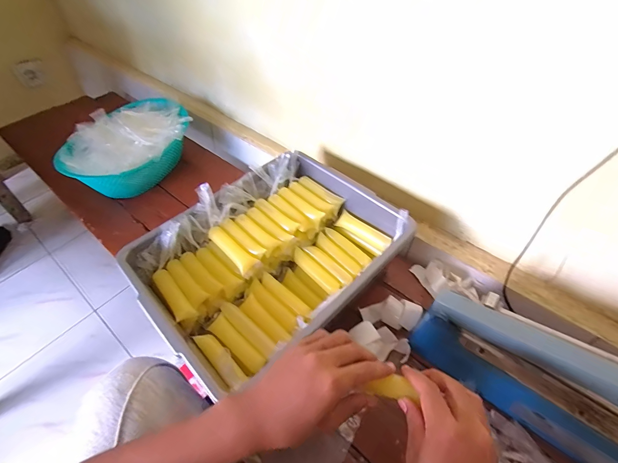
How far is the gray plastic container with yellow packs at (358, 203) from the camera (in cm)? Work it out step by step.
Opposite edges: (173, 353), (392, 205)
True size ≈ 44.9 cm
Size in pixels = √((392 - 173)² + (353 - 205)²) = 264 px
Focal length ≈ 330 px
Distance = focal length · true size / size in pixels = 330 · 44.9 / 264 = 56.1 cm
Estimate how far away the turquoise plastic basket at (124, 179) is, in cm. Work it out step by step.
Opposite edges: (68, 177), (184, 108)
True size ≈ 31.9 cm
Size in pixels = √((184 - 68)² + (177 - 108)²) = 135 px
Distance = focal length · true size / size in pixels = 330 · 31.9 / 135 = 78.0 cm
